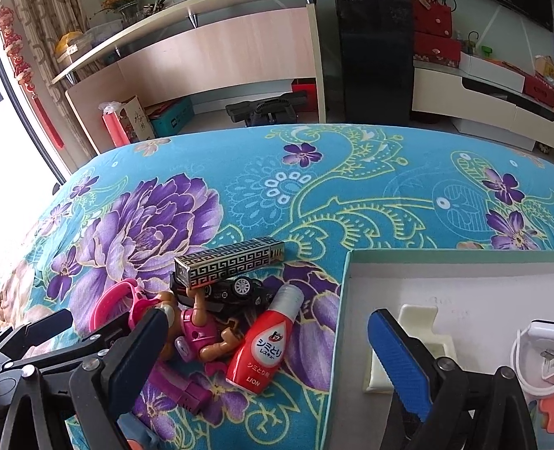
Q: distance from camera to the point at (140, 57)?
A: 110.0cm.
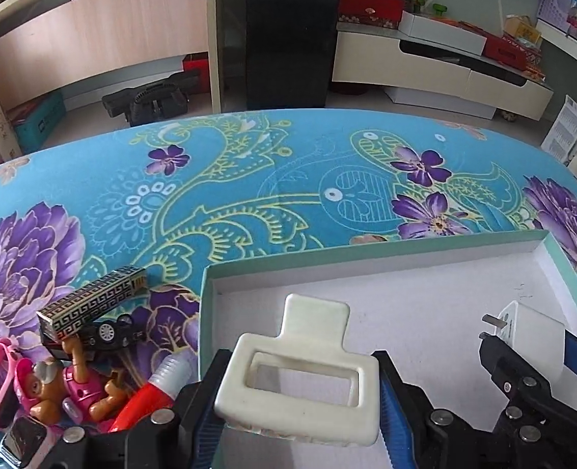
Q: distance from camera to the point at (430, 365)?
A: 16.7cm.
